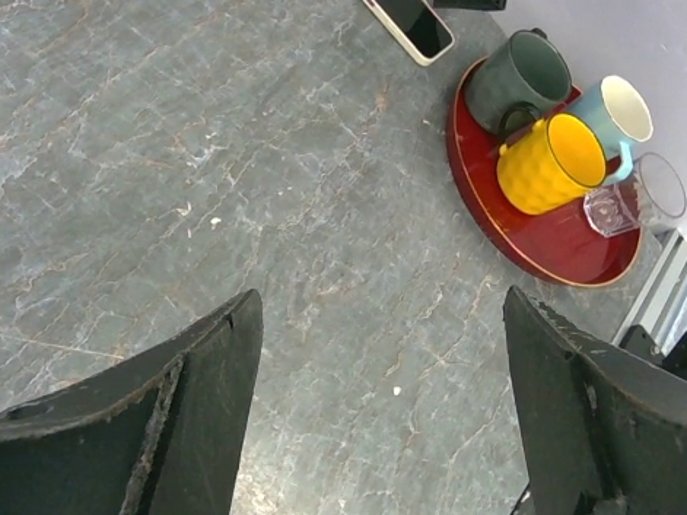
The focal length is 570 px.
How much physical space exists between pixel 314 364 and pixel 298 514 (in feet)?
0.35

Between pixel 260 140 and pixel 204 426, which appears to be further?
pixel 260 140

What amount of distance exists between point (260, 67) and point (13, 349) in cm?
30.6

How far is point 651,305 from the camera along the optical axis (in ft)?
2.26

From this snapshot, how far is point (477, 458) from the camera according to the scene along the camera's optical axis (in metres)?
0.50

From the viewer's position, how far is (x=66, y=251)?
0.40 meters

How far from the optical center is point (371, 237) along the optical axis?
0.52 m

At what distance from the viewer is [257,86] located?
1.698 feet

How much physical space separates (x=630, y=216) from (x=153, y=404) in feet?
2.22

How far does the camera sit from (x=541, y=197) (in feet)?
1.93

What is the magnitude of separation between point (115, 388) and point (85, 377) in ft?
1.07

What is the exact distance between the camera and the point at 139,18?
48.3cm

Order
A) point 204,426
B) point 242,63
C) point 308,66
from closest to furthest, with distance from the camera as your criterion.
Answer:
point 204,426 → point 242,63 → point 308,66

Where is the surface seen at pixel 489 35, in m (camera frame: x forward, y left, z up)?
(0.714, -0.189, 0.288)

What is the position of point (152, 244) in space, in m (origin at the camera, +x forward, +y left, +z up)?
(0.429, 0.139, 0.010)

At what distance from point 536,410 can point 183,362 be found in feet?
0.23

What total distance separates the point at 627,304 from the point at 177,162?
53.5 cm

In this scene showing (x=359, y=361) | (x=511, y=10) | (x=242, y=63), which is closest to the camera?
(x=359, y=361)

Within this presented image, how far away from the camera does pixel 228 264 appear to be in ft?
1.48

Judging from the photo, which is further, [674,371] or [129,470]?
[674,371]

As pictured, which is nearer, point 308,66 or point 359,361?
point 359,361

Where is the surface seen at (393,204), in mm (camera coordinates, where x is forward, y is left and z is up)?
(547, -48, 51)

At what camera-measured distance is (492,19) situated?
0.73 meters
